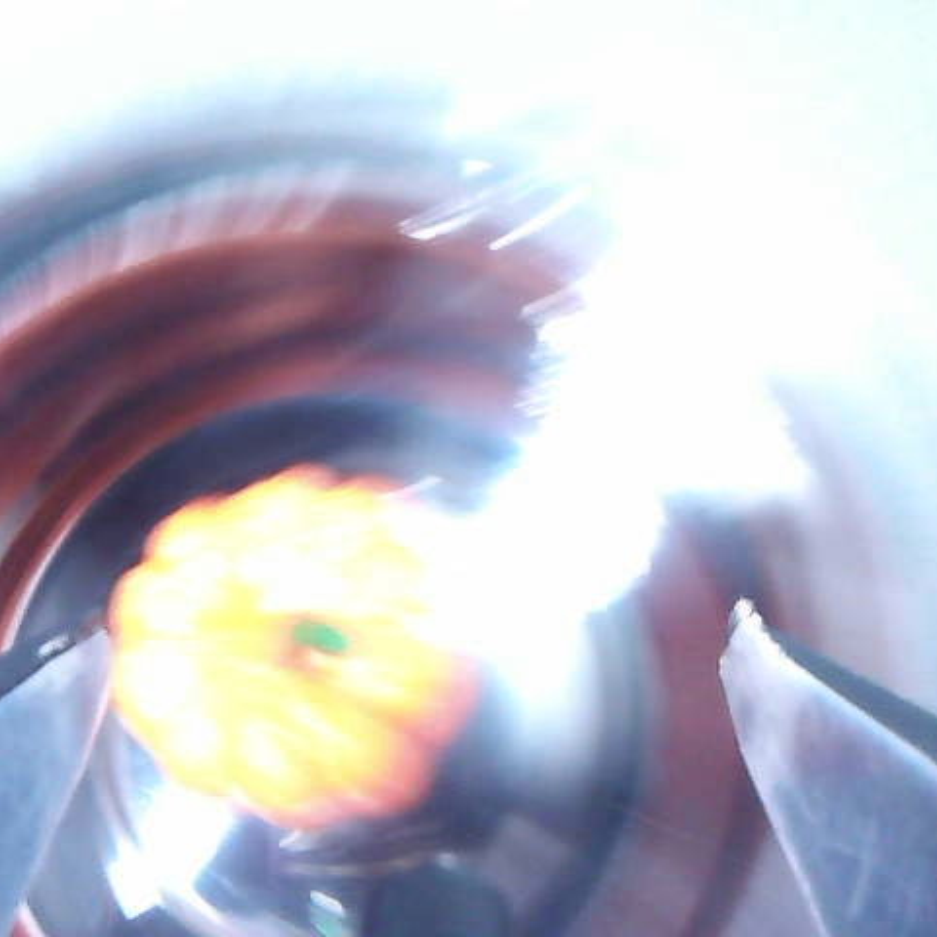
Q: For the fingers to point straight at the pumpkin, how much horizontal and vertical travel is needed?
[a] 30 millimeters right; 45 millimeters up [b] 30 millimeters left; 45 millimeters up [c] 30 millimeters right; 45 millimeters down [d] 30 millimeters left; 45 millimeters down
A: [d] 30 millimeters left; 45 millimeters down
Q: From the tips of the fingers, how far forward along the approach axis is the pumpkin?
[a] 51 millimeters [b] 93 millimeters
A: [a] 51 millimeters
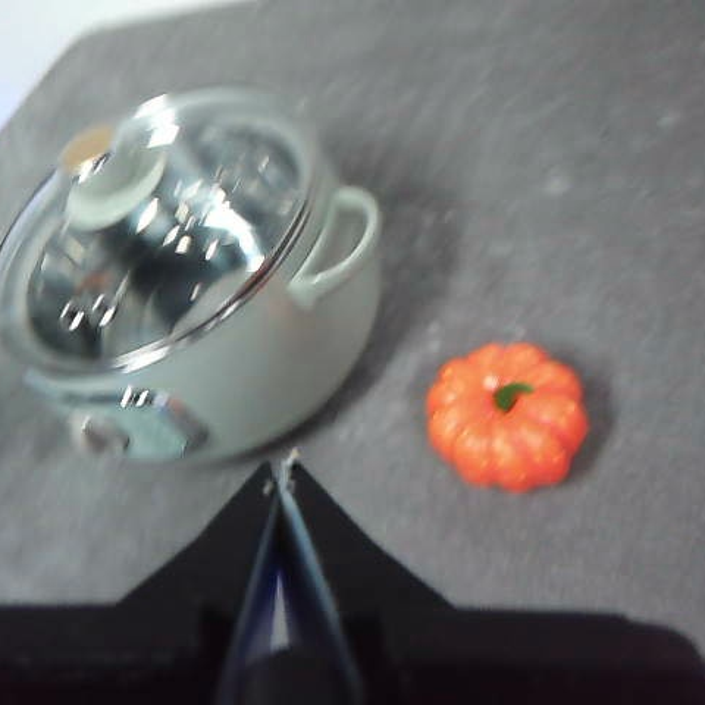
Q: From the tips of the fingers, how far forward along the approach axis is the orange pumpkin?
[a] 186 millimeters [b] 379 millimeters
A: [a] 186 millimeters
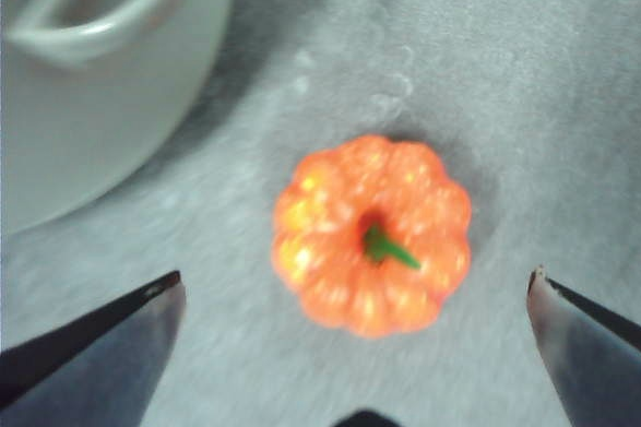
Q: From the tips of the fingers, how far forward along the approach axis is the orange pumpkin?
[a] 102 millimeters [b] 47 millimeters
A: [b] 47 millimeters
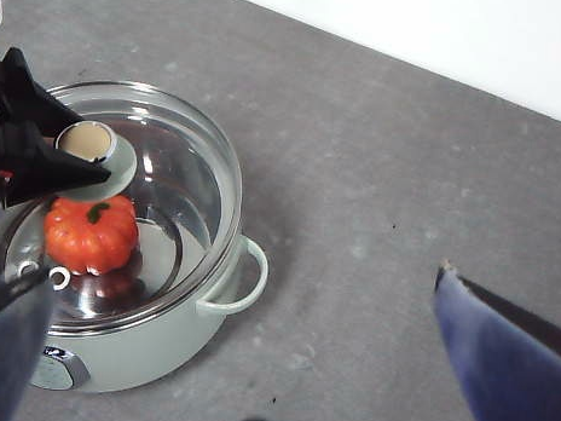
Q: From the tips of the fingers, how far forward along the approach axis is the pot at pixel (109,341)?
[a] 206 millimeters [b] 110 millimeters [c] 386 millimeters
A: [a] 206 millimeters
